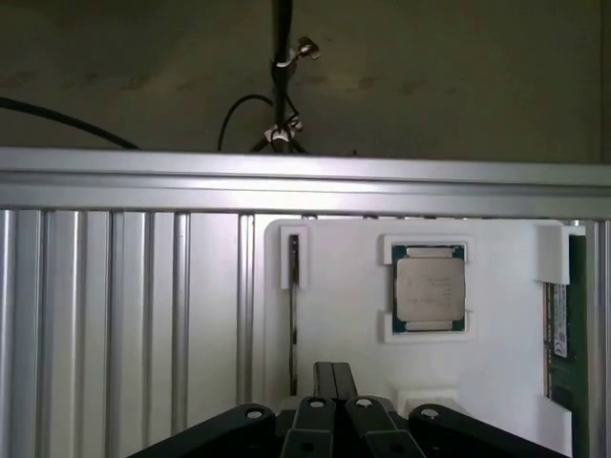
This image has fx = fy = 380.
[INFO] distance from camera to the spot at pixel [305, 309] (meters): 0.23
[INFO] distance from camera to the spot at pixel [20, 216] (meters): 0.23
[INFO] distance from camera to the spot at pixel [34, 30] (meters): 1.08
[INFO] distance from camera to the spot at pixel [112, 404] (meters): 0.23
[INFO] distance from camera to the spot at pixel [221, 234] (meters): 0.24
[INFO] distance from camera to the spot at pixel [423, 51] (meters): 1.16
